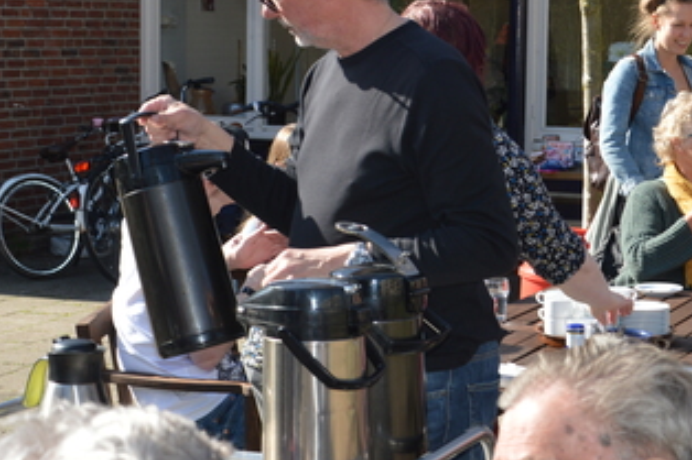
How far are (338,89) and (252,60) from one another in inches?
327

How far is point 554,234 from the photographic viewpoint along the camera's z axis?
3.18 m

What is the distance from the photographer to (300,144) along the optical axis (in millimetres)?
2933

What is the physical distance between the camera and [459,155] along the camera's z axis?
2581 mm

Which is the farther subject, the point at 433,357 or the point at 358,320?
the point at 433,357

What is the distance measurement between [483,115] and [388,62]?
208 mm

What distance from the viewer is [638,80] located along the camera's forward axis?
239 inches

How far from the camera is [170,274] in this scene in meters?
2.68

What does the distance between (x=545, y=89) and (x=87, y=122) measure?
3.41 m

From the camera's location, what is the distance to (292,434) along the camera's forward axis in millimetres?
2293

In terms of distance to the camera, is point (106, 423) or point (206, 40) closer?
point (106, 423)

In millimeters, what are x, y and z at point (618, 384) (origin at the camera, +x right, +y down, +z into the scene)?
(349, 198, 1838)

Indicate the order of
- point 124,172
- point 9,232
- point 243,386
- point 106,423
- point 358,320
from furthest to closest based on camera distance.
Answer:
point 9,232
point 243,386
point 124,172
point 358,320
point 106,423

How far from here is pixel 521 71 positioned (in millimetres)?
9967

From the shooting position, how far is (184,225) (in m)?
2.67

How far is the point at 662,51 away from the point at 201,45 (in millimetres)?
5683

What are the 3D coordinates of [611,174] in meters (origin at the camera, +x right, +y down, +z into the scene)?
(1.10, -0.23, 5.92)

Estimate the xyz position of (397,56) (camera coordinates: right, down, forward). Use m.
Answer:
(0.10, -0.33, 2.69)

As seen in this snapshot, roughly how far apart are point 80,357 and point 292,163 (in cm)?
84

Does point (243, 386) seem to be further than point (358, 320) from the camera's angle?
Yes

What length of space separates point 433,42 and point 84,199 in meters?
6.85

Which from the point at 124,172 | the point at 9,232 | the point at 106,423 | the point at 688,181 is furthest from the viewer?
the point at 9,232

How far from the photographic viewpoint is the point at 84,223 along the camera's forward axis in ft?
30.4
